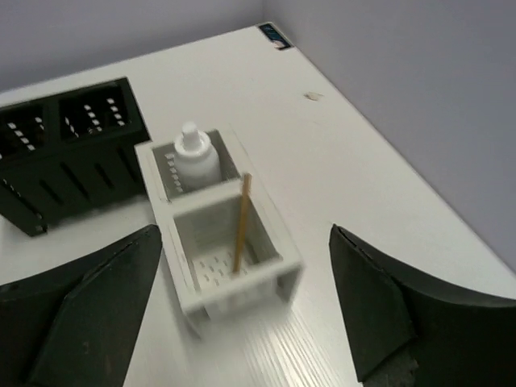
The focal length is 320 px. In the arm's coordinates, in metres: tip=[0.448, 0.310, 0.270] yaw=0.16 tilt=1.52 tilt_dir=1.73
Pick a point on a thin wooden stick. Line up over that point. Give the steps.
Thin wooden stick: at (246, 187)
Spot straight below the gripper: (245, 345)
Error right in the picture: about -0.003 m
Error up in the picture: about 0.111 m
Picture right, in the arm's axes = (cos(yaw), sin(yaw)) = (cos(0.16), sin(0.16)) = (0.987, 0.159)
Picture up, in the arm's axes = (-sin(yaw), cos(yaw)) = (-0.159, 0.987)
Move = error right * picture right + error up * picture up = -0.003 * (0.987, 0.159) + 0.111 * (-0.159, 0.987) = (-0.021, 0.109) m
Goal = tip + move = (0.448, 0.310) + (-0.021, 0.109) = (0.427, 0.419) m
Length of the move = sqrt((-0.021)^2 + 0.109^2) = 0.111 m
Already lined up (within 0.02 m)? 0.111 >= 0.02, so no
